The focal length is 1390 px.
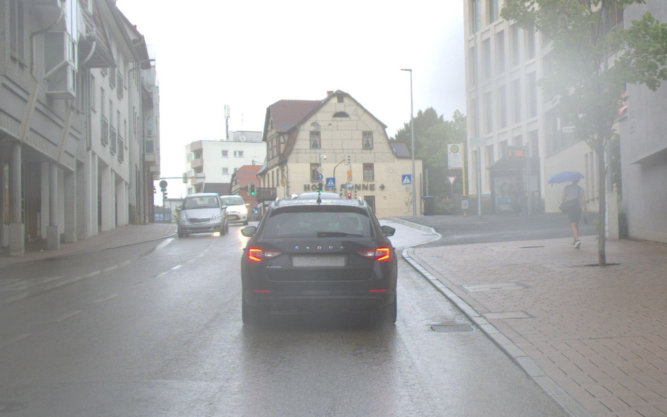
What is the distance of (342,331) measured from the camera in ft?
49.4

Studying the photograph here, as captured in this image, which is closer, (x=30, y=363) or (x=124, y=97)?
(x=30, y=363)

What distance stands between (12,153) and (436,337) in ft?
96.6

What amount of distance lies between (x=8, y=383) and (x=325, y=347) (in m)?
3.71

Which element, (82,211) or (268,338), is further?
(82,211)

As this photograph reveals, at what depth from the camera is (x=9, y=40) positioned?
3478 cm

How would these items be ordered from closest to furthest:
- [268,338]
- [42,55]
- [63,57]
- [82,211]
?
[268,338] < [42,55] < [63,57] < [82,211]

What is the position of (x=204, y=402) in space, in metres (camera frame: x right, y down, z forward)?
(-0.95, 1.42, 10.29)

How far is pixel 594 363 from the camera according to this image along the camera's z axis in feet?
40.5

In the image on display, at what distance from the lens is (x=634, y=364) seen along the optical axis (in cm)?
1221

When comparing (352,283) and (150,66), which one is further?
(150,66)

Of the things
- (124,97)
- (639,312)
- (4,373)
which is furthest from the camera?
(124,97)

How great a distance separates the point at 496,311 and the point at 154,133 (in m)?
51.4

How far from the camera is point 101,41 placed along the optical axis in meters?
44.5

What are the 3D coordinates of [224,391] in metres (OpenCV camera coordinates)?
(-0.86, 1.43, 10.94)

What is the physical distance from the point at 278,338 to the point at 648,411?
18.3ft

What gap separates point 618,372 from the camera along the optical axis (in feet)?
38.6

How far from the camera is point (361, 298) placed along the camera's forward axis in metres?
14.8

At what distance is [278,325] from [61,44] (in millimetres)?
28767

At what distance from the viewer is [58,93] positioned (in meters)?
40.1

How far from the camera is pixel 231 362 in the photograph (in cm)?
1262

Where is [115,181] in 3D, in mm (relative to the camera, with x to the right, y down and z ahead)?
(-8817, -1098, 56360)

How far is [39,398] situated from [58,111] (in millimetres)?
30481
